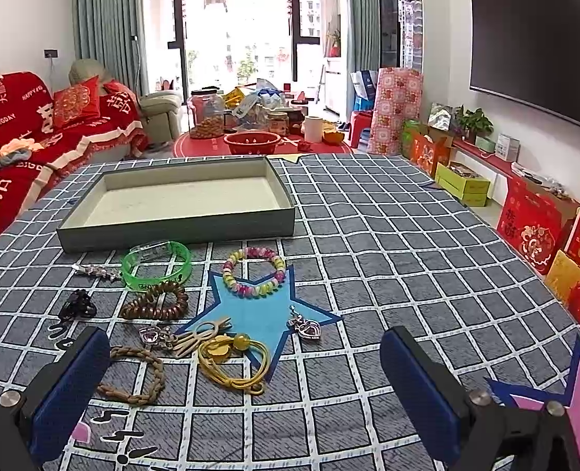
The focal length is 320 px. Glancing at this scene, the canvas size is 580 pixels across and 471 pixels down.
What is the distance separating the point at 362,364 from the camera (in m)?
0.224

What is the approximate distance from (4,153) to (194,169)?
51.22 inches

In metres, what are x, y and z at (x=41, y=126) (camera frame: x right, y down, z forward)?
(-1.636, -0.756, 1.587)

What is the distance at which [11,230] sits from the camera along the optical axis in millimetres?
363

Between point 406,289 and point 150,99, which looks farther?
point 150,99

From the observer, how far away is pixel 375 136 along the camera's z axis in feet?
8.649

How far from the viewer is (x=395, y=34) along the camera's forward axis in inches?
106.23

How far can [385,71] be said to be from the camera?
7.943 ft

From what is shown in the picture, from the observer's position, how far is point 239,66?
4.236 metres

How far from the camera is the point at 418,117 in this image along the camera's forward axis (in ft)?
8.318

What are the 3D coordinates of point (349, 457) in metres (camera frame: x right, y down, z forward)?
(0.041, 0.133, 0.158)

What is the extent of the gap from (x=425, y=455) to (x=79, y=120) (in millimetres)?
2413

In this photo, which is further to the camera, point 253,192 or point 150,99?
point 150,99

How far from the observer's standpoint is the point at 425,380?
75 millimetres

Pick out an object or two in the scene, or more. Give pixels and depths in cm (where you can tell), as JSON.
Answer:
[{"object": "braided brown bracelet", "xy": [135, 375]}, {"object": "silver clip", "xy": [96, 270], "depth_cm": 29.3}, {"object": "yellow cord", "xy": [234, 362]}, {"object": "shallow grey-green tray", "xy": [179, 226], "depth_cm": 34.2}, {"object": "pastel bead bracelet", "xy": [255, 276]}, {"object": "green bangle", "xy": [157, 265]}]

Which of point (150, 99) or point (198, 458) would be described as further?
point (150, 99)

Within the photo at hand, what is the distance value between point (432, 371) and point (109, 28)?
3847 millimetres

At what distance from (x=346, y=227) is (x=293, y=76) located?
4722 millimetres
